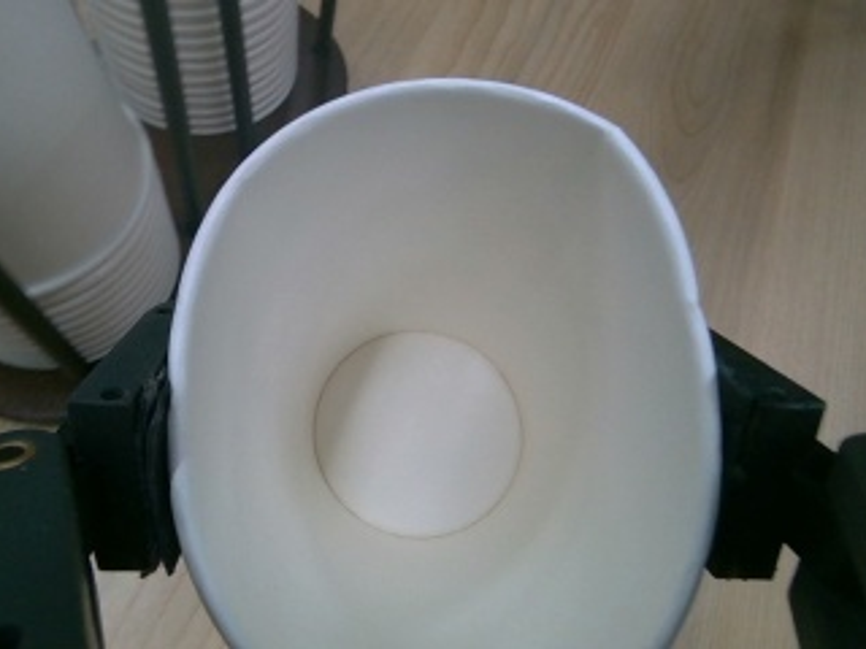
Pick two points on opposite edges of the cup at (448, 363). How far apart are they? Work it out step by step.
True size: about 6.8 cm
Edge pixels: (171, 363), (713, 363)
Apparent size = 713 - 171 = 542 px
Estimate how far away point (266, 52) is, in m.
0.208
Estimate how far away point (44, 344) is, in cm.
14.6
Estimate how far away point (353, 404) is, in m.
0.152
